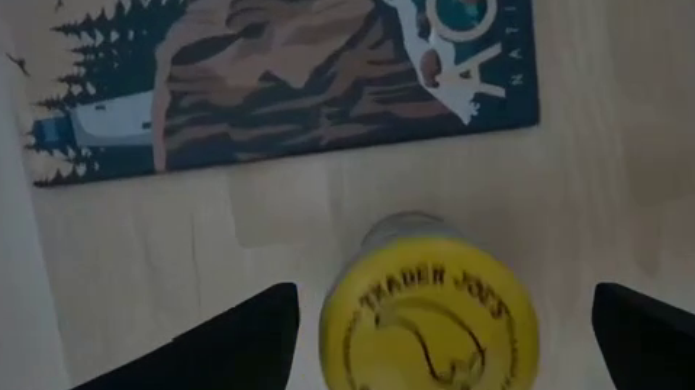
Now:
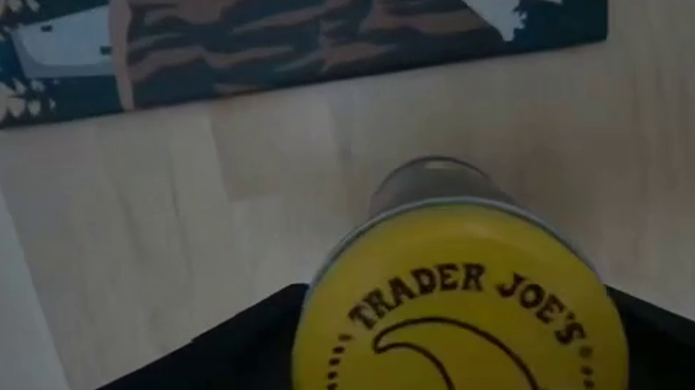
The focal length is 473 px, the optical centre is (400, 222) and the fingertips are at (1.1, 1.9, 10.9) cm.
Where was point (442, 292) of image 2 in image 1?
[419, 285]
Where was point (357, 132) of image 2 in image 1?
[348, 192]
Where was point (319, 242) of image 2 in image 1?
[315, 280]
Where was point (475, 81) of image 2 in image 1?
[441, 154]
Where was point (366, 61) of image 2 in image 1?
[356, 137]
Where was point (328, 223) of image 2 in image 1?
[323, 263]
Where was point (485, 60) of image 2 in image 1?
[448, 138]
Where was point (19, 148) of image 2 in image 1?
[63, 202]
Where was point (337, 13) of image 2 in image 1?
[334, 101]
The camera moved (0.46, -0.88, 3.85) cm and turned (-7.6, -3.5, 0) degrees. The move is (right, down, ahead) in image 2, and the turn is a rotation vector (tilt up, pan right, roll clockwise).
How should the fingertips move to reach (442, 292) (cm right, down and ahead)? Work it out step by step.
Same point in image 1: (419, 285)
Lens distortion: small
With the camera's turn undone = (419, 285) rotated by (7.6, 3.5, 0) degrees = (448, 222)
Parallax in y = 222 − 292 = -70 px
Pixels from centre = 222 − 222 = 0 px
Depth = (focal length × move down − pixels from centre × move ahead) / parallax = (473 × (-0.88) − 0 × 3.85) / (-70) = (-416.24 − 0) / (-70) = -416.24 / (-70) = 5.9 cm
Right of the camera = (x − centre x) × depth / focal length = (442 − 400) × 5.9 / 473 = 0.5 cm
Down from the camera = (y − centre y) × depth / focal length = (292 − 222) × 5.9 / 473 = 0.9 cm
From the fingertips = (right, down, depth) − fingertips = (0.5, 0.9, 5.9) − (1.1, 1.9, 10.9) = (-0.6, -1.0, -5.0) cm
Between the fingers? no
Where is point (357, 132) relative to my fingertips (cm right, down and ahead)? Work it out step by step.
Same point in image 1: (348, 192)
Lens distortion: small
With the camera's turn undone = (348, 192) rotated by (7.6, 3.5, 0) degrees = (376, 128)
Parallax in x = 376 − 357 = 19 px
Pixels from centre = 376 − 400 = -24 px
Depth = (focal length × move right − pixels from centre × move ahead) / parallax = (473 × 0.46 − (-24) × 3.85) / 19 = (217.58 − (-92.4)) / 19 = 309.98 / 19 = 16.3 cm
Right of the camera = (x − centre x) × depth / focal length = (357 − 400) × 16.3 / 473 = -1.5 cm
Down from the camera = (y − centre y) × depth / focal length = (132 − 222) × 16.3 / 473 = -3.1 cm
From the fingertips = (right, down, depth) − fingertips = (-1.5, -3.1, 16.3) − (1.1, 1.9, 10.9) = (-2.6, -5.0, 5.4) cm
Between the fingers? no
